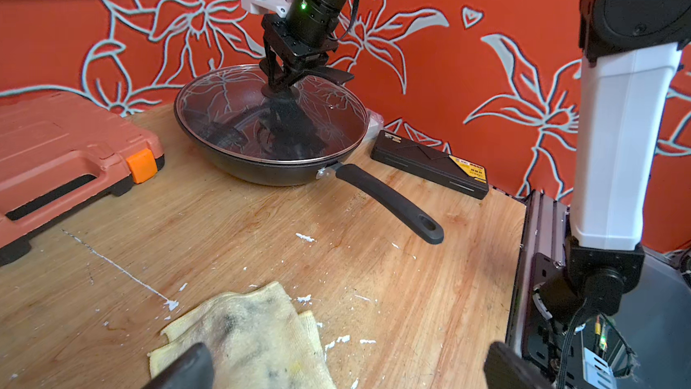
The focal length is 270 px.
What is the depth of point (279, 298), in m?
0.31
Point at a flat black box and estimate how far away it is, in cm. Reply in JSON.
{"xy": [426, 163], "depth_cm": 57.4}
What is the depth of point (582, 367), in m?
0.35
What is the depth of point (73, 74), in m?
0.44
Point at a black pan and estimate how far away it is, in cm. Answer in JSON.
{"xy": [274, 172], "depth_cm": 39.4}
